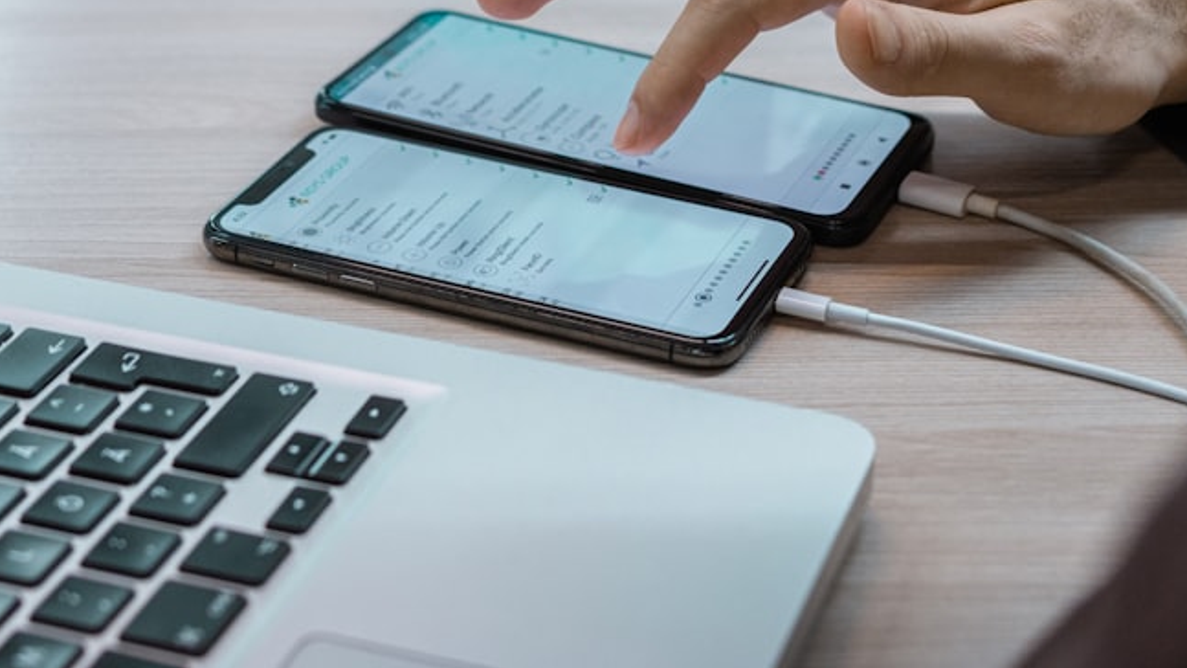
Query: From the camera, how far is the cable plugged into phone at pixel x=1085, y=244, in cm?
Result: 65.8 cm.
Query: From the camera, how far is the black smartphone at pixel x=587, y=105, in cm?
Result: 70.5 cm.
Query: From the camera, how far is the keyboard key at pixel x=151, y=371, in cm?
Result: 57.5 cm.
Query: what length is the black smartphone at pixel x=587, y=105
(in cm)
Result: 14.3 cm.
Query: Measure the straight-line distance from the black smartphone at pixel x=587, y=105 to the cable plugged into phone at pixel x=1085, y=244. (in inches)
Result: 5.2 in.
